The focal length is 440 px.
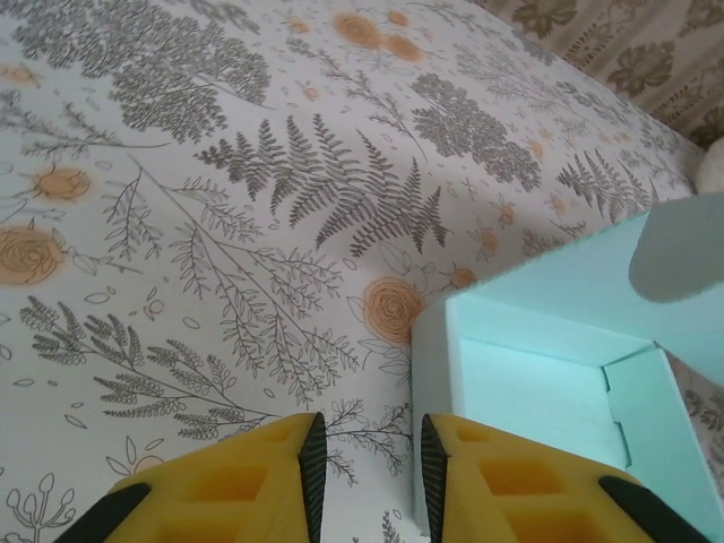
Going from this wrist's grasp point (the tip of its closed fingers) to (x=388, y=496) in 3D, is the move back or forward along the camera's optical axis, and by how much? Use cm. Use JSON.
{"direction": "forward", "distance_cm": 10.8}

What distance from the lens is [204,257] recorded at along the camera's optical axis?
21.6 cm

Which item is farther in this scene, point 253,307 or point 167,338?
point 253,307

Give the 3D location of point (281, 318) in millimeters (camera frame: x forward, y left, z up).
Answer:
(218, 42, -23)

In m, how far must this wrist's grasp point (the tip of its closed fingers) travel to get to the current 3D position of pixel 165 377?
0.127

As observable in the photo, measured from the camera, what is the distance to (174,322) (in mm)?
197

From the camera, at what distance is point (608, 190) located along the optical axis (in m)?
0.401

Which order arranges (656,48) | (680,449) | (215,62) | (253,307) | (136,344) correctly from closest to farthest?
(136,344) → (253,307) → (680,449) → (215,62) → (656,48)

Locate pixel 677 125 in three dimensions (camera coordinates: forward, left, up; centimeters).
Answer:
(55.6, -39.7, 18.8)

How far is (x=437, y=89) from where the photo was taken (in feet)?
1.181

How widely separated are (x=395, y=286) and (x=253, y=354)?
9.0cm

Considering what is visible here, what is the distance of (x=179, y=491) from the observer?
61 millimetres

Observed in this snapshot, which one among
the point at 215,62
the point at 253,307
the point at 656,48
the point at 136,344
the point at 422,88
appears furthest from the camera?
the point at 656,48

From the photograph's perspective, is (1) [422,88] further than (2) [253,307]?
Yes

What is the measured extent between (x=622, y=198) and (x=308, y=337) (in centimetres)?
34.1

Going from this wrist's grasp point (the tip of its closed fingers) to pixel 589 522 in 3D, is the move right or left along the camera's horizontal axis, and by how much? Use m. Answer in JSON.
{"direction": "right", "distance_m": 0.026}

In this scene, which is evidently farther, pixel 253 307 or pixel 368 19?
pixel 368 19

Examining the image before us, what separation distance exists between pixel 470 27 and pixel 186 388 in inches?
16.49

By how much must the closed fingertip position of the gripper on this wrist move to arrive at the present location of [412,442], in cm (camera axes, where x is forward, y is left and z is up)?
(12.4, -2.1, -5.0)

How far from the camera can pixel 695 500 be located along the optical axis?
22.5 centimetres

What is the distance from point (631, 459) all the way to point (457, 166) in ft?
0.719

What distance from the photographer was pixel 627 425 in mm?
261

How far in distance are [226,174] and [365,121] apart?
0.113m

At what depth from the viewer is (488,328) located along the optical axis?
243mm

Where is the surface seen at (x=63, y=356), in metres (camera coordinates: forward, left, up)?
(0.174, 0.120, -0.034)

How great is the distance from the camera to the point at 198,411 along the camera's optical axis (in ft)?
0.608

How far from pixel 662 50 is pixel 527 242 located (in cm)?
35.7
